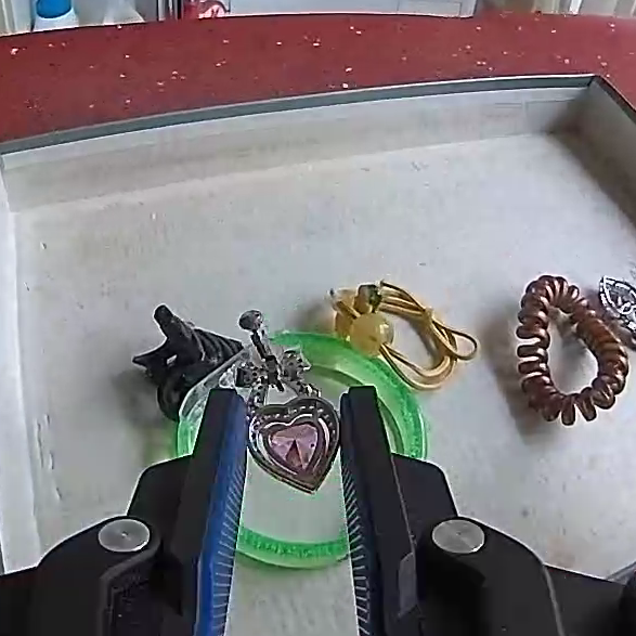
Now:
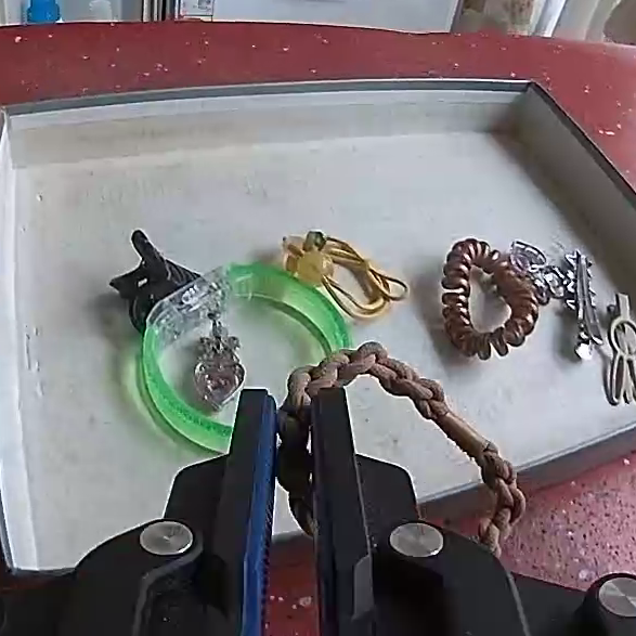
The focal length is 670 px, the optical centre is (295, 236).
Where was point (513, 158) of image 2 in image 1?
[580, 166]
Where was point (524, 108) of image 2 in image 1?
[589, 106]
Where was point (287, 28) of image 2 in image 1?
[316, 20]
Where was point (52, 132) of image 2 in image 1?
[51, 168]
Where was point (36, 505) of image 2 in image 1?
hidden
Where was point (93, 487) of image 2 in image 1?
hidden
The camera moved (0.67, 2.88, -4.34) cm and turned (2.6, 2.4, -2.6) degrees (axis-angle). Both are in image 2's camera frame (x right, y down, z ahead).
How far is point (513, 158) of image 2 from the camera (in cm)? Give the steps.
Same point in image 1: (580, 166)
Lens distortion: too large to triangulate
Estimated depth ~ 36.4 cm
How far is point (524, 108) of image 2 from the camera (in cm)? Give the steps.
Same point in image 1: (589, 106)
Lens distortion: too large to triangulate
Estimated depth ~ 37.2 cm
